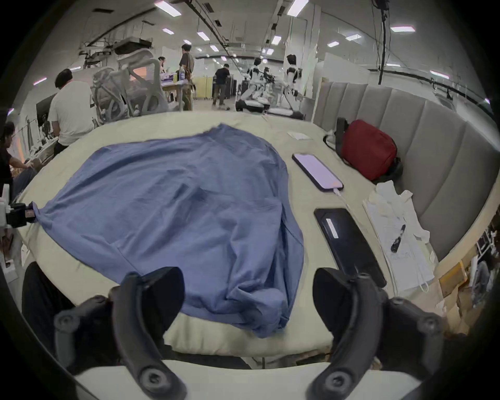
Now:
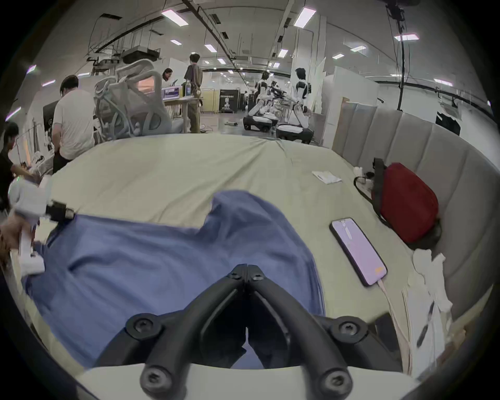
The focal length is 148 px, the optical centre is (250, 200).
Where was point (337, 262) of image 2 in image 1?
[295, 174]
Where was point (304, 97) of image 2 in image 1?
[294, 81]
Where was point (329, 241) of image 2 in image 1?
[290, 164]
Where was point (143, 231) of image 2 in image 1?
[153, 157]
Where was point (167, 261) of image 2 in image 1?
[169, 167]
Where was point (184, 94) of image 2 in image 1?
[179, 80]
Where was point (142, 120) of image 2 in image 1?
[141, 102]
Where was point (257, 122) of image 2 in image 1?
[249, 106]
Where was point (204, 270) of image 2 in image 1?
[194, 169]
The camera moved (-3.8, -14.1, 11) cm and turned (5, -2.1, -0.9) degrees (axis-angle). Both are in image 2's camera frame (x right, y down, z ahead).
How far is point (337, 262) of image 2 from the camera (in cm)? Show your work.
Same point in image 1: (295, 174)
Lens distortion: too large to triangulate
Depth ≈ 22.1 cm
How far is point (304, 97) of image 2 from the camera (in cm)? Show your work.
Same point in image 1: (294, 81)
Lens distortion: too large to triangulate
Depth ≈ 213.7 cm
